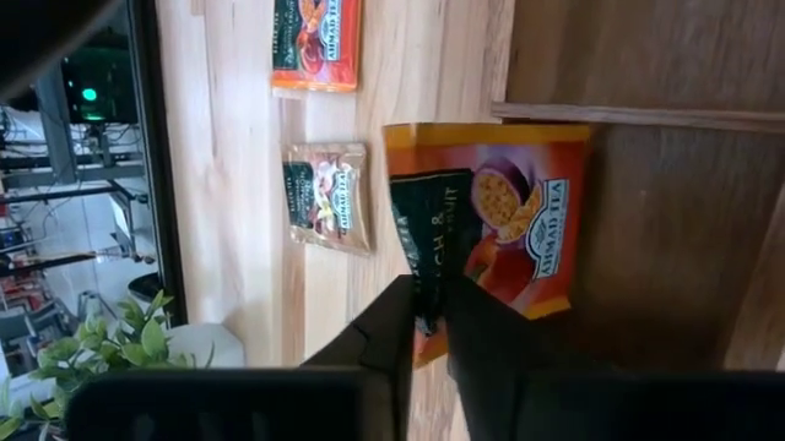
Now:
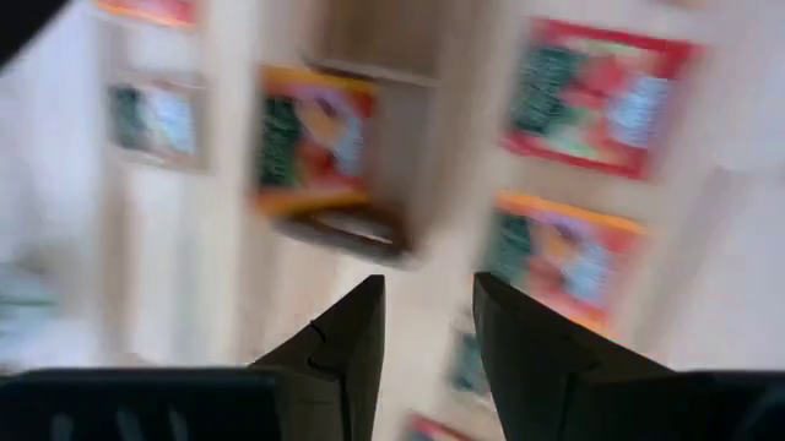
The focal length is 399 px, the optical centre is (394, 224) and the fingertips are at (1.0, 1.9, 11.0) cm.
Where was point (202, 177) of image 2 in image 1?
[368, 258]
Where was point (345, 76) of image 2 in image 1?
[545, 124]
